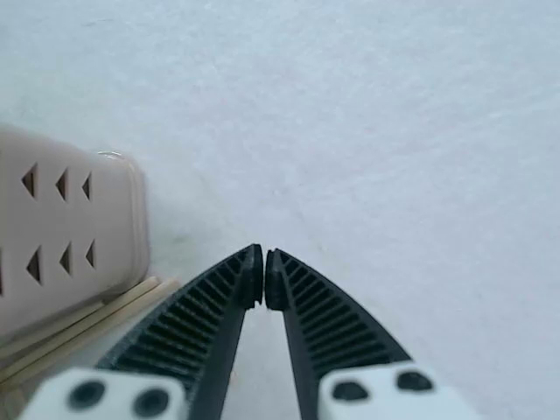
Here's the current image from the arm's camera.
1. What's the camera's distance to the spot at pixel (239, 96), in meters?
0.204 meters.
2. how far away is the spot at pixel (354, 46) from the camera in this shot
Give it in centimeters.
19.9 centimeters.
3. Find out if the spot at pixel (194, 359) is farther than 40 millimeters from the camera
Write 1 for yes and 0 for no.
1
